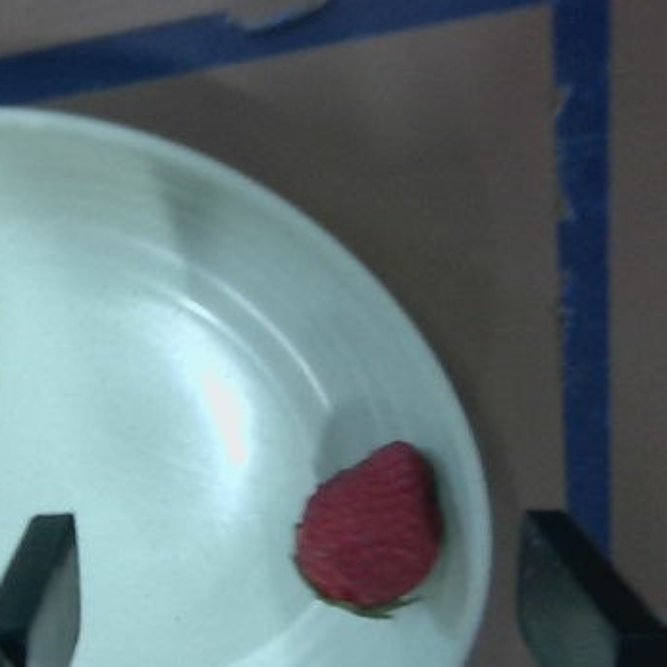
- the strawberry at (369, 529) distance (gripper tips): 38 millimetres.
